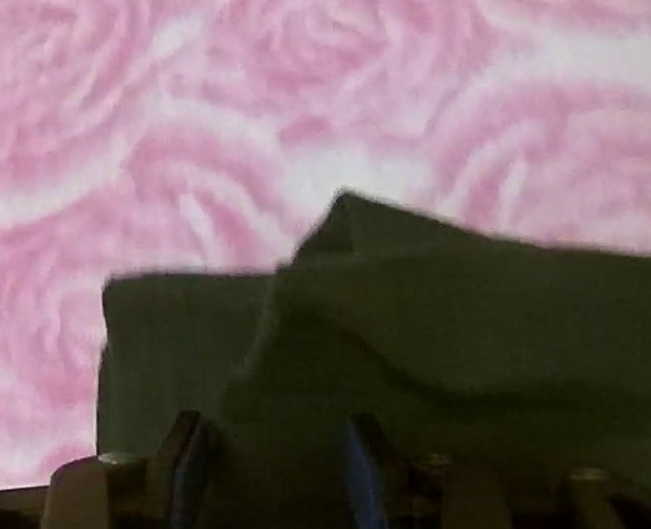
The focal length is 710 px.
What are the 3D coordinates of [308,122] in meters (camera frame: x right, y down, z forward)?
(-0.005, -0.047, 0.239)

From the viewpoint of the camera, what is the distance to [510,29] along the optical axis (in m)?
0.251

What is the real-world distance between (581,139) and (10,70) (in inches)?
8.35

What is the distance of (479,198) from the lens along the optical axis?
0.224 metres

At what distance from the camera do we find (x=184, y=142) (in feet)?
0.782

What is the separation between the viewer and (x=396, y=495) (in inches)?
3.89

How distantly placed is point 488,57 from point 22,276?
0.580 ft

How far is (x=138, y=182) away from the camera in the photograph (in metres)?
0.234

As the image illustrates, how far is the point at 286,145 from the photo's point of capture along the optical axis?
236 mm

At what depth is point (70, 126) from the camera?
9.61 inches

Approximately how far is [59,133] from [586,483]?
0.702 ft

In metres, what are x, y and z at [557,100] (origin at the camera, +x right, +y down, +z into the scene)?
(0.081, -0.057, 0.239)

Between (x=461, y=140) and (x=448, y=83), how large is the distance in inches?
0.93

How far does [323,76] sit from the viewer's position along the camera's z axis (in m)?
0.246

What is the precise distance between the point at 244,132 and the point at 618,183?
12.6 centimetres

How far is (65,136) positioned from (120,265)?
0.185 feet

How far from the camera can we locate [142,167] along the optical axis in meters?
0.236

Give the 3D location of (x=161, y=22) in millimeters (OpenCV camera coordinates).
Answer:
(-61, -92, 259)
